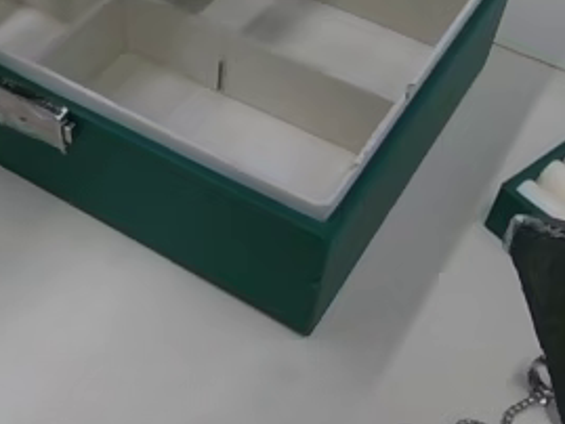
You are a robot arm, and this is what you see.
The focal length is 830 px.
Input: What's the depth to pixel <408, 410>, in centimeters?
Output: 26.7 cm from the camera.
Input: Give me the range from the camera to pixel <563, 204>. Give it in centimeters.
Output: It's about 30.2 cm away.
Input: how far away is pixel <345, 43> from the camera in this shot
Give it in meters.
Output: Pixel <345, 43> sits about 0.362 m away.
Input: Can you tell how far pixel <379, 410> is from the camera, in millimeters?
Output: Its depth is about 266 mm.
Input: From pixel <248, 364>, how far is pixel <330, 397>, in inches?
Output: They're about 1.1 in apart.
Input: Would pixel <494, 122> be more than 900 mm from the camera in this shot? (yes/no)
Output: No
